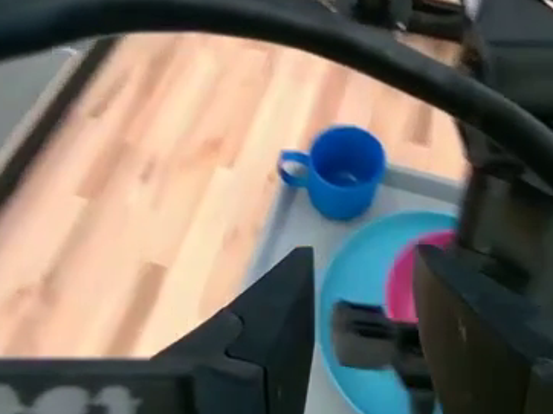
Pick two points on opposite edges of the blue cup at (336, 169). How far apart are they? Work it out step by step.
True size ≈ 10.3 cm
Opposite edges: (310, 198), (370, 133)
Apparent size = √((370 - 310)² + (198 - 133)²) = 88 px
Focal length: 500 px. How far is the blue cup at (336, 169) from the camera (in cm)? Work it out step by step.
Distance = focal length × true size / apparent size = 500 × 10.3 / 88 = 58.5 cm
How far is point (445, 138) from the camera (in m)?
0.695
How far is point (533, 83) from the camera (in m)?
0.270
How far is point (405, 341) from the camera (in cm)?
29.5
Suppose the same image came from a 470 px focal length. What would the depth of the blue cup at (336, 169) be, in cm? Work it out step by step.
Distance = focal length × true size / apparent size = 470 × 10.3 / 88 = 55.0 cm
